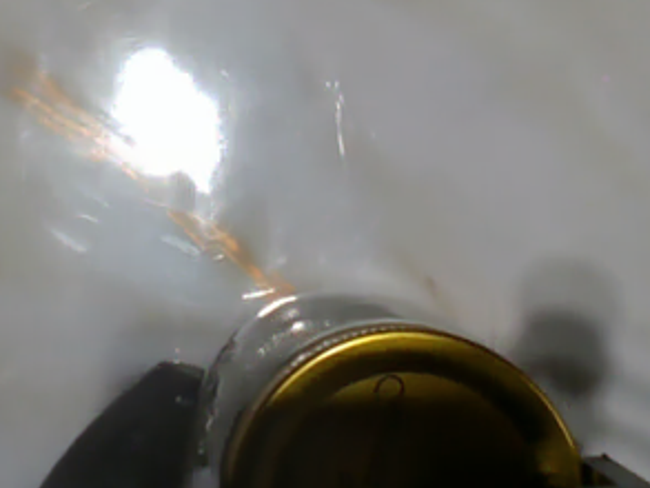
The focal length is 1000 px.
The real-world distance between the lid at pixel [395, 446] and point [424, 378] is approximately 1.6 cm.
Measured from the camera, the farther of point [320, 114] and the lid at pixel [395, 446] is point [320, 114].
In the depth comparison of point [236, 309] and point [424, 378], the closer one is point [424, 378].
